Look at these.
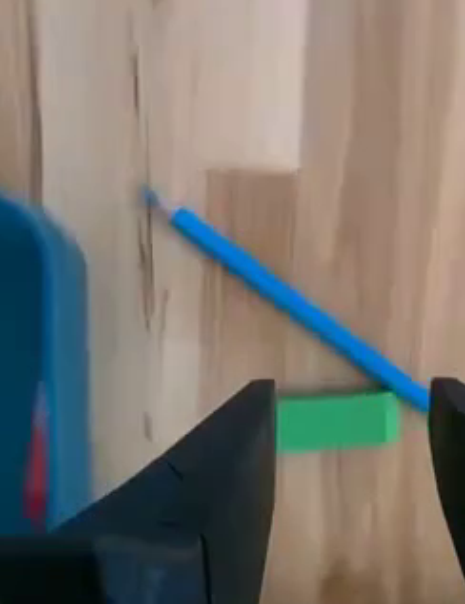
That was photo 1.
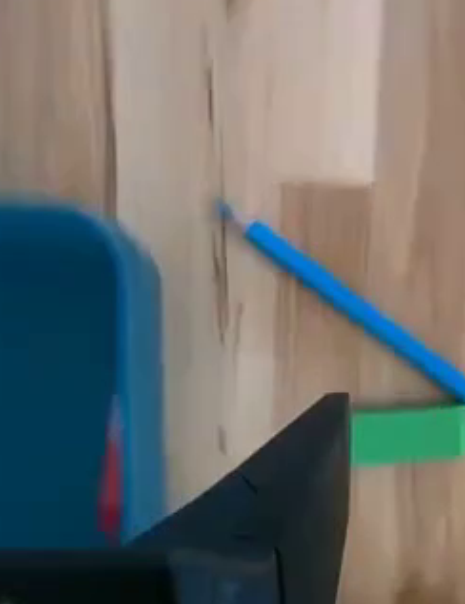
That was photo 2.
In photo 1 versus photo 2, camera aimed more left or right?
right
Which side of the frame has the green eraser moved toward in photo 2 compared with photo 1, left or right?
right
